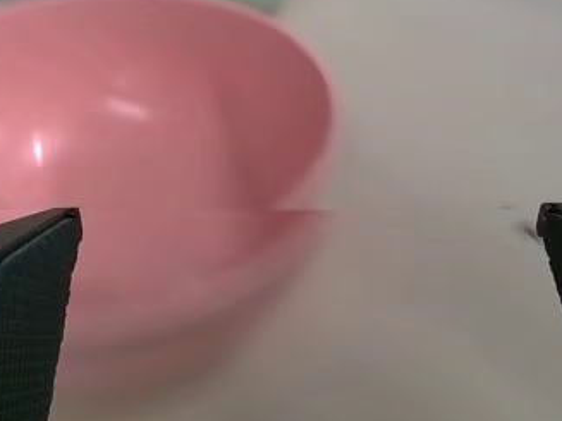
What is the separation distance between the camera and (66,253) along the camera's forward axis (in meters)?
0.096

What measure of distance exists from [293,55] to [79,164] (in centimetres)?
8.3

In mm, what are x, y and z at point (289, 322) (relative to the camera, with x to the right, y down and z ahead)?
(2, 31, 194)

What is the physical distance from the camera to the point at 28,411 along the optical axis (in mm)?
79

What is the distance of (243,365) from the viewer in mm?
185

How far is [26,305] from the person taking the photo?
0.079 m

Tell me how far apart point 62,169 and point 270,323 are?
9.4 centimetres

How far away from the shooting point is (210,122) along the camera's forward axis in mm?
242

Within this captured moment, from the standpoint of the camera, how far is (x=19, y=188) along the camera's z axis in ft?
0.734

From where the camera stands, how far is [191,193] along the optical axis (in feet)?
0.744

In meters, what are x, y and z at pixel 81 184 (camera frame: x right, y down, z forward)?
(-0.068, -0.009, 0.228)

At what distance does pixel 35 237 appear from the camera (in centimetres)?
8.6

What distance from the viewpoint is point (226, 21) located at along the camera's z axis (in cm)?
24.0

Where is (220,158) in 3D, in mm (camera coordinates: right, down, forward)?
(-21, -18, 234)
